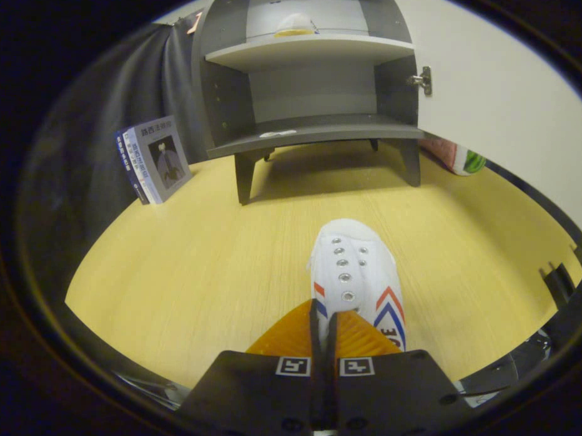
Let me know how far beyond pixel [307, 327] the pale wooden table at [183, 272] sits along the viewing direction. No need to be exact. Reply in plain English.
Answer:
My estimate is 15 cm.
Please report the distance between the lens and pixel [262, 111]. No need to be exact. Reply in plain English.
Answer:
Depth: 47 cm.
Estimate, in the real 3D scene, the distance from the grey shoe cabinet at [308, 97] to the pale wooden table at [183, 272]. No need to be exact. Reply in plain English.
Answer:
Roughly 52 cm.
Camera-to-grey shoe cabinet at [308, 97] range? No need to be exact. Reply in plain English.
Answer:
Close to 45 cm.
